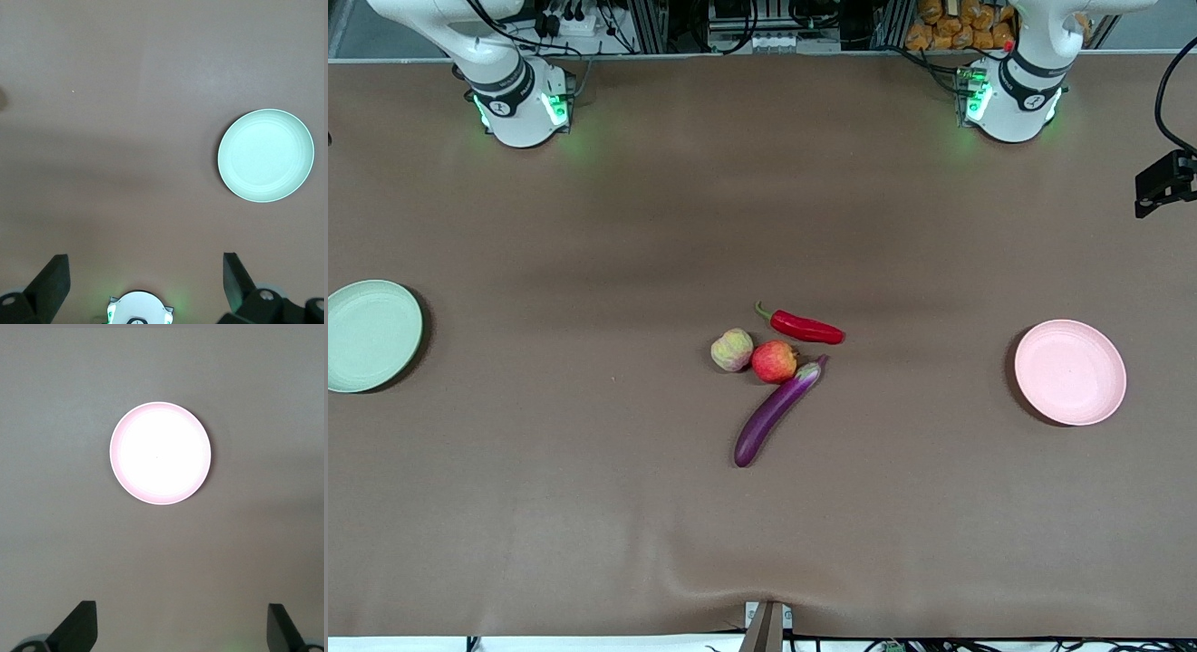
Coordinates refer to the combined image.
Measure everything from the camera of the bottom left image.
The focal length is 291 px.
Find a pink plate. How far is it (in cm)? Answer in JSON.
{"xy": [161, 453], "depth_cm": 58.1}
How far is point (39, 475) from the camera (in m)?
0.607
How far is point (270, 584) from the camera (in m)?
0.658
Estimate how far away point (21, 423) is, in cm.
58.0
